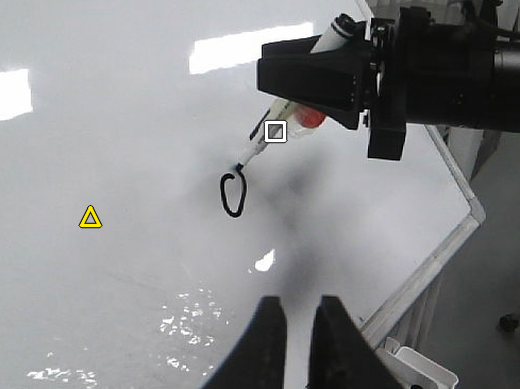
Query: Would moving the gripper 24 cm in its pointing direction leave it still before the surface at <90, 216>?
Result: No
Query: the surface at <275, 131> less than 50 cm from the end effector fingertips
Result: Yes
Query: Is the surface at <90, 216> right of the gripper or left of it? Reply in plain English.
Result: To grasp the surface at <90, 216>, the jaws have to slide left.
